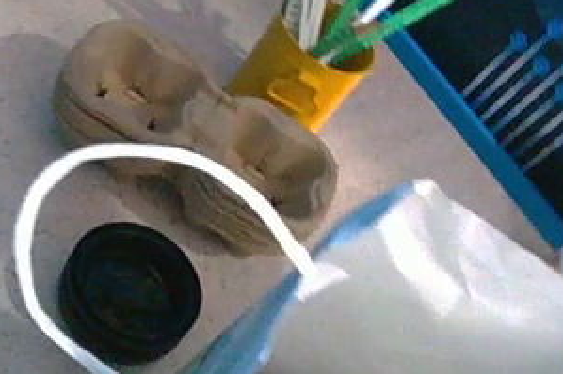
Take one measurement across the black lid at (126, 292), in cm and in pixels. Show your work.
Actual size: about 8.6 cm
Edges: (71, 256), (186, 332)
Size in the image = sqrt((186 - 71)^2 + (332 - 256)^2) = 138 px
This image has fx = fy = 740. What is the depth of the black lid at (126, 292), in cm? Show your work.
Distance = focal length * actual size / size in the image = 740 * 8.6 / 138 = 46.1 cm
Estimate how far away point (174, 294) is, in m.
0.49
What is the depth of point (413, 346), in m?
0.31
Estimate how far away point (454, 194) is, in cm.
72.9
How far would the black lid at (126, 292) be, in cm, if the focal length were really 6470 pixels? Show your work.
Distance = focal length * actual size / size in the image = 6470 * 8.6 / 138 = 403.2 cm
